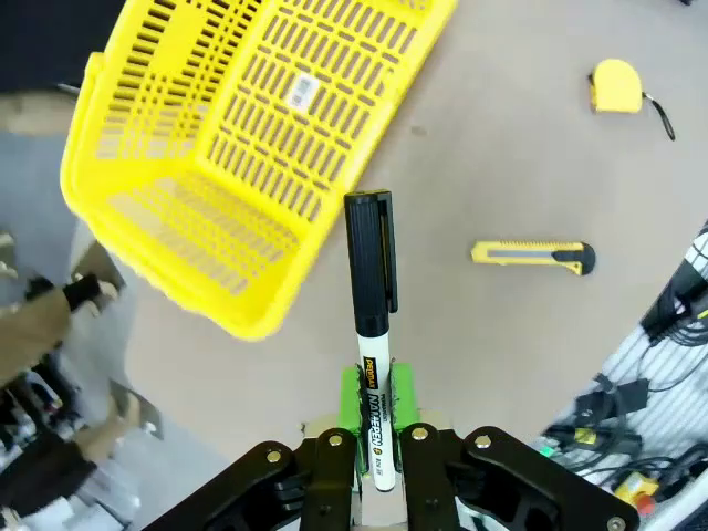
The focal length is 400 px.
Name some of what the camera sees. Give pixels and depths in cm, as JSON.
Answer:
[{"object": "basket", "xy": [242, 167], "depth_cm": 46.1}, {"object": "marker", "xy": [370, 299], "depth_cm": 12.8}]

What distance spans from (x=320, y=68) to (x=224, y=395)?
0.485 meters

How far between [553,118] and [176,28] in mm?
394

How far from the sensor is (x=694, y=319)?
467 millimetres

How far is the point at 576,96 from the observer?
359mm

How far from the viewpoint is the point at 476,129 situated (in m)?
0.396

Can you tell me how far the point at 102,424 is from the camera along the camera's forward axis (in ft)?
5.887

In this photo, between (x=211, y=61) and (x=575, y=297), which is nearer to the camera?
(x=211, y=61)

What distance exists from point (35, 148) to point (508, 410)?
8.103 feet

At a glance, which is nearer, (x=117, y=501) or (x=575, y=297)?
(x=575, y=297)

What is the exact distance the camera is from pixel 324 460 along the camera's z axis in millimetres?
95

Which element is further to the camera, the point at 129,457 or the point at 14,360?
the point at 129,457

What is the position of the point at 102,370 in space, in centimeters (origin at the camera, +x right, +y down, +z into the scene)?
(-145.1, 60.0, 196.5)

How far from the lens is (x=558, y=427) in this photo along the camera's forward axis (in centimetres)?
61.7

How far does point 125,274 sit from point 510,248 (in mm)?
1788

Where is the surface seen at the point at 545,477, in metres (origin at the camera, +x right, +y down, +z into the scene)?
(0.046, 0.050, 0.079)

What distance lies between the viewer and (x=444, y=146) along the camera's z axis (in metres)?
0.409

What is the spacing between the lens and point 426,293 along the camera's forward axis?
0.460 meters
